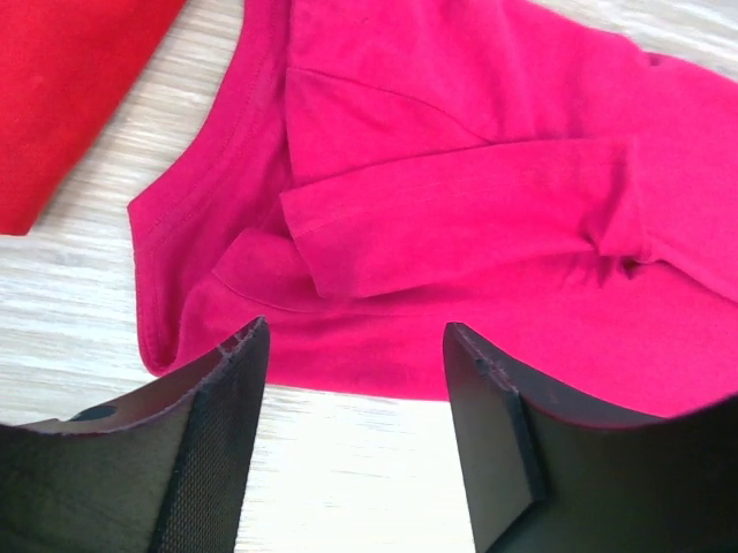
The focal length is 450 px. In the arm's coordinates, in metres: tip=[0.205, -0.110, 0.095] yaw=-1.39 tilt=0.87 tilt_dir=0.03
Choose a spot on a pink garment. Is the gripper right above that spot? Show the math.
Pink garment: pixel (404, 167)
Where the gripper would land: (337, 313)
Error right in the image ≈ 0.032 m
Error up in the image ≈ 0.070 m
Image right, in the arm's axes = (cos(yaw), sin(yaw)) = (cos(-1.39), sin(-1.39)) = (0.180, -0.984)
Image up, in the arm's axes = (-sin(yaw), cos(yaw)) = (0.984, 0.180)
Move = error right × image right + error up × image up = 0.032 × (0.180, -0.984) + 0.070 × (0.984, 0.180) = (0.075, -0.019) m
New position = tip + move = (0.205, -0.110) + (0.075, -0.019) = (0.280, -0.129) m
Distance to move = √(0.075² + (-0.019)²) = 0.077 m
Lined up (within 0.02 m)? 0.077 ≥ 0.02, so no
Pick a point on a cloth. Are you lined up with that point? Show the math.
Cloth: pixel (73, 54)
Where the gripper would land: (337, 313)
Error right in the image ≈ -0.108 m
Error up in the image ≈ 0.108 m
Image right, in the arm's axes = (cos(yaw), sin(yaw)) = (cos(-1.39), sin(-1.39)) = (0.180, -0.984)
Image up, in the arm's axes = (-sin(yaw), cos(yaw)) = (0.984, 0.180)
Move = error right × image right + error up × image up = -0.108 × (0.180, -0.984) + 0.108 × (0.984, 0.180) = (0.087, 0.126) m
New position = tip + move = (0.205, -0.110) + (0.087, 0.126) = (0.292, 0.016) m
Distance to move = √(0.087² + 0.126²) = 0.153 m
Lined up (within 0.02 m)? 0.153 ≥ 0.02, so no
